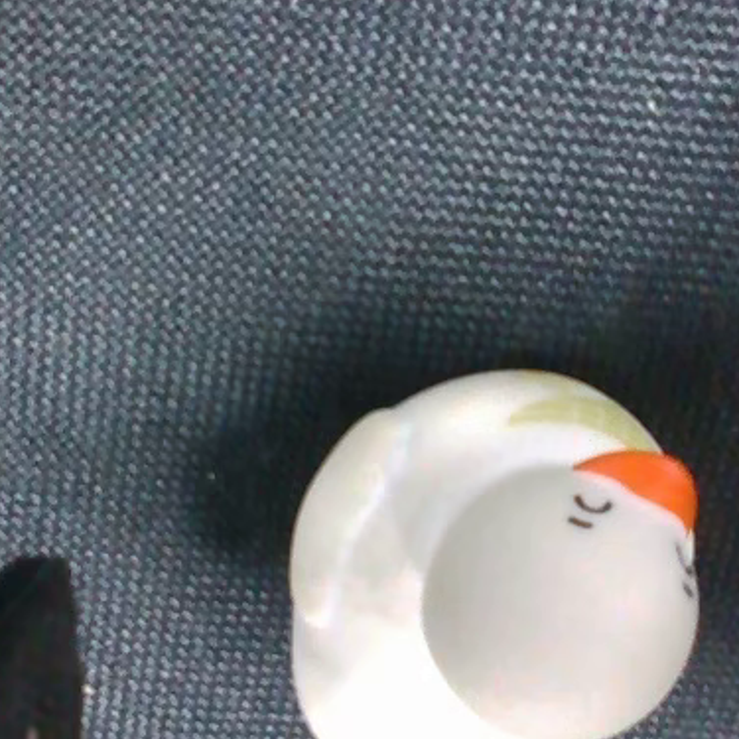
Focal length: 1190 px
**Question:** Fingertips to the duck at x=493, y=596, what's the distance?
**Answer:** I estimate 12 millimeters.

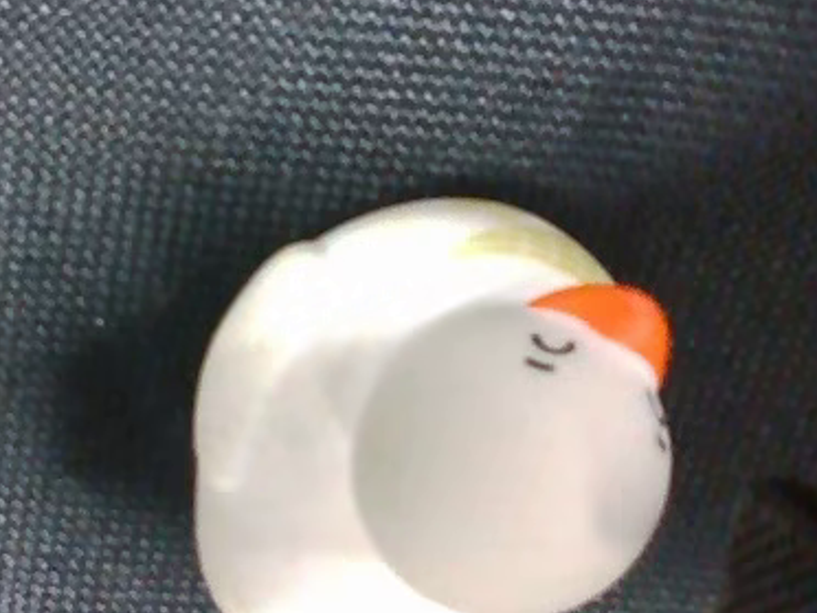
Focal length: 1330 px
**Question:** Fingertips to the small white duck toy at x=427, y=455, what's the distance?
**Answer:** I estimate 19 millimeters.

